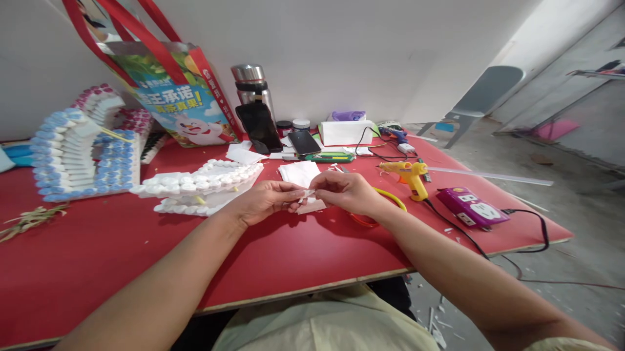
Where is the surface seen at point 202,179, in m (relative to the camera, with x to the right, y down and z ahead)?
(-0.199, 0.010, 0.278)

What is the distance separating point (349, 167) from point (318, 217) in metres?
0.198

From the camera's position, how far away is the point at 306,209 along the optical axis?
297mm

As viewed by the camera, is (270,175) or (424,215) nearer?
(424,215)

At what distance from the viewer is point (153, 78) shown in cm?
27.3

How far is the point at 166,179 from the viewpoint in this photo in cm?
24.8

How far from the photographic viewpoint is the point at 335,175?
22.6cm

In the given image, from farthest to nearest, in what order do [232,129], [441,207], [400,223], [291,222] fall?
[232,129]
[441,207]
[291,222]
[400,223]

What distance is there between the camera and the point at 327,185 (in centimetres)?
26.0

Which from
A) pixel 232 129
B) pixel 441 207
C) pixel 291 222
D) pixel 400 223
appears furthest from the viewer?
pixel 232 129

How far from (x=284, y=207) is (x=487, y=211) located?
0.371 metres

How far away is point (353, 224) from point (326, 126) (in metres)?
0.358

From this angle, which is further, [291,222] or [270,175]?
[270,175]

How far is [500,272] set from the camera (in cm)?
18.3

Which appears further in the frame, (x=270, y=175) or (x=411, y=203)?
(x=270, y=175)

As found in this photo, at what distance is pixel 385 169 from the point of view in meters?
0.363

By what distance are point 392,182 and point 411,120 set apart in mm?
464

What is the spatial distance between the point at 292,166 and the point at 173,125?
0.326 metres

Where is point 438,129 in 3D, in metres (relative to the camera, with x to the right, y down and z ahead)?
(1.811, -0.875, 2.138)

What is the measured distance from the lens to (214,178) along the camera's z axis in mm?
289

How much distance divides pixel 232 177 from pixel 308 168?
0.171m

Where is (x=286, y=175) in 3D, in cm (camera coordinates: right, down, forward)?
(-5.7, 0.0, 35.6)

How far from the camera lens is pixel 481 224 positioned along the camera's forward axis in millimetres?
265
